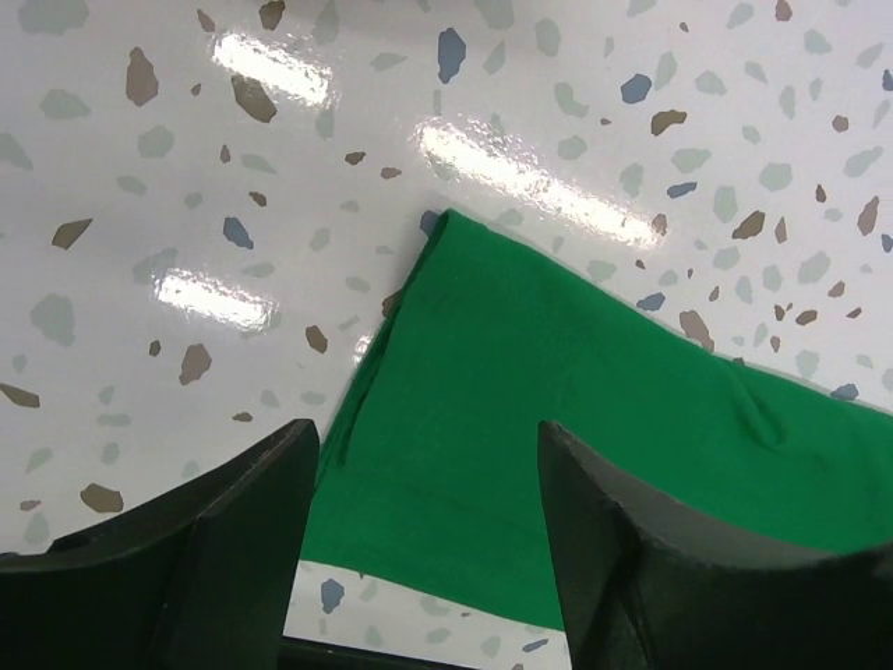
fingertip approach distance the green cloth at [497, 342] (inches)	3.8
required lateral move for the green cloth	right
